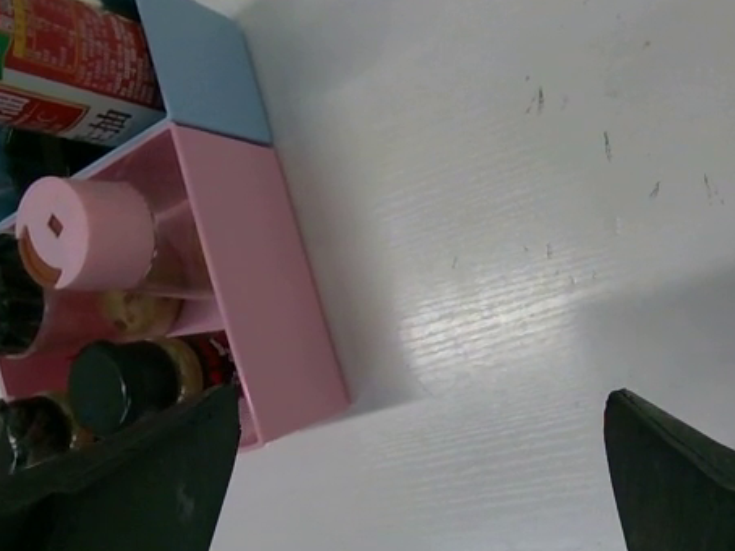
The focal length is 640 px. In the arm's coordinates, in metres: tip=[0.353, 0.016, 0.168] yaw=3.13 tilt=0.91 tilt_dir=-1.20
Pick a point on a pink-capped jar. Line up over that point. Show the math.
Pink-capped jar: at (81, 232)
Going straight down, the gripper lands at: (580, 349)
Offset right in the image ≈ -0.170 m
Offset up in the image ≈ 0.049 m
Image right, in the arm's axes = (cos(yaw), sin(yaw)) = (cos(3.13), sin(3.13)) = (-1.000, 0.012)
Image up, in the arm's axes = (-sin(yaw), cos(yaw)) = (-0.012, -1.000)
Move = offset right × image right + offset up × image up = -0.170 × (-1.000, 0.012) + 0.049 × (-0.012, -1.000) = (0.169, -0.051) m
New position = tip + move = (0.353, 0.016) + (0.169, -0.051) = (0.522, -0.035) m
Length of the move = √(0.169² + (-0.051)²) = 0.177 m
Lined up before moving (within 0.02 m)? 0.177 ≥ 0.02, so no
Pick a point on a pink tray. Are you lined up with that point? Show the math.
Pink tray: at (259, 277)
Going straight down, the gripper lands at: (580, 349)
Offset right in the image ≈ -0.140 m
Offset up in the image ≈ 0.032 m
Image right, in the arm's axes = (cos(yaw), sin(yaw)) = (cos(3.13), sin(3.13)) = (-1.000, 0.012)
Image up, in the arm's axes = (-sin(yaw), cos(yaw)) = (-0.012, -1.000)
Move = offset right × image right + offset up × image up = -0.140 × (-1.000, 0.012) + 0.032 × (-0.012, -1.000) = (0.140, -0.034) m
New position = tip + move = (0.353, 0.016) + (0.140, -0.034) = (0.493, -0.018) m
Length of the move = √(0.140² + (-0.034)²) = 0.144 m
Lined up (within 0.02 m)? 0.144 ≥ 0.02, so no
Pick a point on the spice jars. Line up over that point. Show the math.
Spice jars: at (114, 383)
Going straight down, the gripper lands at: (580, 349)
Offset right in the image ≈ -0.160 m
Offset up in the image ≈ -0.011 m
Image right, in the arm's axes = (cos(yaw), sin(yaw)) = (cos(3.13), sin(3.13)) = (-1.000, 0.012)
Image up, in the arm's axes = (-sin(yaw), cos(yaw)) = (-0.012, -1.000)
Move = offset right × image right + offset up × image up = -0.160 × (-1.000, 0.012) + (-0.011) × (-0.012, -1.000) = (0.160, 0.009) m
New position = tip + move = (0.353, 0.016) + (0.160, 0.009) = (0.513, 0.025) m
Length of the move = √(0.160² + 0.009²) = 0.160 m
Lined up before moving (within 0.02 m)? 0.160 ≥ 0.02, so no
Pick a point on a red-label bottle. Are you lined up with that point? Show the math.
Red-label bottle: at (25, 42)
Going straight down, the gripper lands at: (580, 349)
Offset right in the image ≈ -0.175 m
Offset up in the image ≈ 0.119 m
Image right, in the arm's axes = (cos(yaw), sin(yaw)) = (cos(3.13), sin(3.13)) = (-1.000, 0.012)
Image up, in the arm's axes = (-sin(yaw), cos(yaw)) = (-0.012, -1.000)
Move = offset right × image right + offset up × image up = -0.175 × (-1.000, 0.012) + 0.119 × (-0.012, -1.000) = (0.174, -0.121) m
New position = tip + move = (0.353, 0.016) + (0.174, -0.121) = (0.527, -0.105) m
Length of the move = √(0.174² + (-0.121)²) = 0.212 m
Lined up (within 0.02 m)? 0.212 ≥ 0.02, so no
